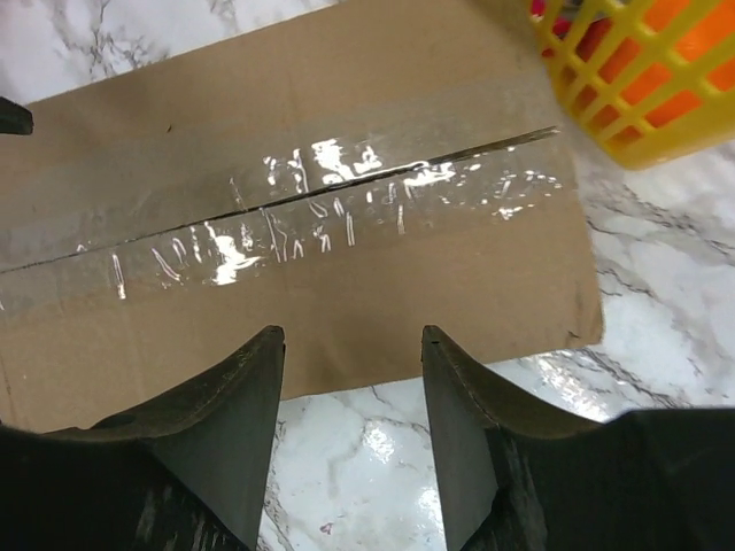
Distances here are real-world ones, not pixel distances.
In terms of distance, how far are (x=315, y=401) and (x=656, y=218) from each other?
236mm

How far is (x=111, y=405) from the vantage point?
196 mm

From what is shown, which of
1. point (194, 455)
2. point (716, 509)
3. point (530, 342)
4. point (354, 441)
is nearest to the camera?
point (716, 509)

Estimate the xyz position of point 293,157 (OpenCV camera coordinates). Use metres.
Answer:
(-0.032, -0.050, 0.188)

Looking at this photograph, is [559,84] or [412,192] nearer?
[412,192]

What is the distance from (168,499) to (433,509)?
9.76 inches

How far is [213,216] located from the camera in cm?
19.2

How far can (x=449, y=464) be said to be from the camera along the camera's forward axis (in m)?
0.10

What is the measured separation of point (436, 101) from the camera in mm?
178

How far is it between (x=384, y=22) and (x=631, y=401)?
0.24m

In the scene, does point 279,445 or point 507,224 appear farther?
point 279,445

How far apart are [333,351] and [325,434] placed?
128 mm

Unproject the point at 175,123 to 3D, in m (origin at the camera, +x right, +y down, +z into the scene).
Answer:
(-0.087, -0.069, 0.199)

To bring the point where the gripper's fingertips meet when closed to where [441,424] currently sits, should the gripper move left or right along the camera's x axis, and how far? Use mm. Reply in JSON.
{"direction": "right", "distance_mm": 23}

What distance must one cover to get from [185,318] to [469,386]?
14.1 centimetres

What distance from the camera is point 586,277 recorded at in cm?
16.7

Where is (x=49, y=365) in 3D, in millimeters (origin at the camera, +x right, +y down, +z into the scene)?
(-145, 40, 201)

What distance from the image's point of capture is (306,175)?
0.610ft

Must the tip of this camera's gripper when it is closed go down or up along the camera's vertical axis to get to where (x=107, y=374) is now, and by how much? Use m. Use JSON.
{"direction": "down", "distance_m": 0.023}

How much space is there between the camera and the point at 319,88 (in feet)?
0.62

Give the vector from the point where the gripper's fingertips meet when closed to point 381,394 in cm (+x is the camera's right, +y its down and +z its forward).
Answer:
(1.3, 5.4, 13.5)

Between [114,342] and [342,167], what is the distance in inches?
4.96

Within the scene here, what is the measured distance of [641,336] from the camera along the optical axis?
0.860 ft

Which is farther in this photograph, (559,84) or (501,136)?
(559,84)

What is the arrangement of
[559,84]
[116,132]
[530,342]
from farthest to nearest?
[559,84]
[116,132]
[530,342]

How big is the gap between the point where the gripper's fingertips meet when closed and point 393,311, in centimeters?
3.4

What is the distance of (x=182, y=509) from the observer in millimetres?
69
